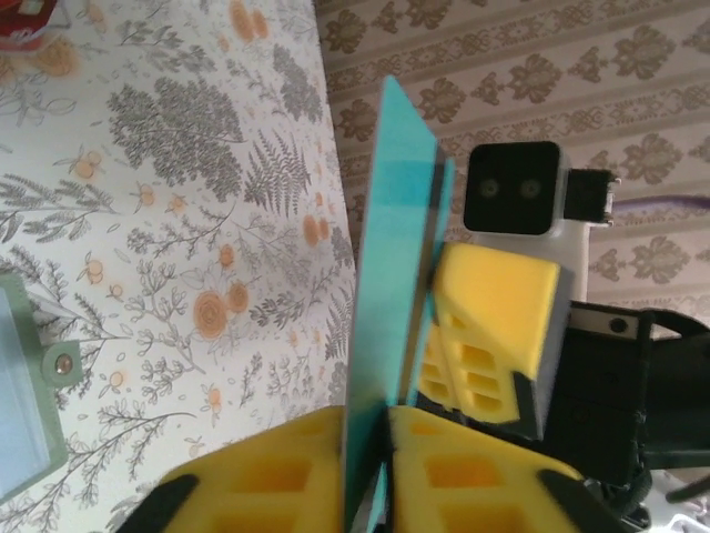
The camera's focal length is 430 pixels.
**Camera-wise, point (150, 67) or point (575, 365), which is closer?
a) point (575, 365) b) point (150, 67)**
a) point (575, 365)

**Please tell me the depth of point (213, 293) as seen from the camera.
a) 170 millimeters b) 755 millimeters c) 80 millimeters d) 358 millimeters**
d) 358 millimeters

**What's the camera depth reading for point (203, 312)?
a) 545 millimeters b) 344 millimeters**
b) 344 millimeters

**Please tell me the depth of point (208, 460) as seen from the camera.
a) 226 millimeters b) 414 millimeters c) 67 millimeters d) 123 millimeters**
c) 67 millimeters

**If you measured straight from point (235, 124) to point (150, 67) with a ruler, what would you get?
a) 53 millimeters b) 27 millimeters c) 103 millimeters**
c) 103 millimeters

**Which one is closer to the lens, point (20, 480) or point (235, 124), in this image?
a) point (235, 124) b) point (20, 480)**
b) point (20, 480)

**How far does point (575, 365) sit from point (203, 312)?
a) 275 millimeters b) 440 millimeters**
a) 275 millimeters

